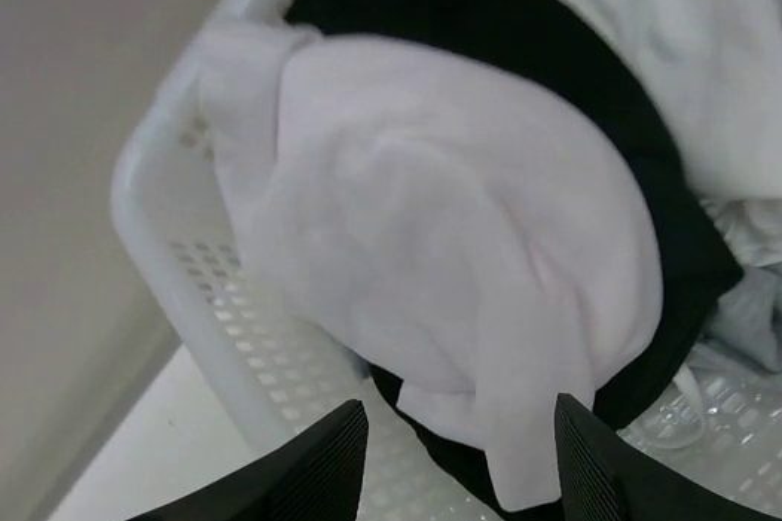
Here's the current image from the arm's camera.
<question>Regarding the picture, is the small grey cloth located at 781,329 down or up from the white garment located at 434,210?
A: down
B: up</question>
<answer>A</answer>
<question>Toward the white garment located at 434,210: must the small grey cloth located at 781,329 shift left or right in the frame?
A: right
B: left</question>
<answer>B</answer>
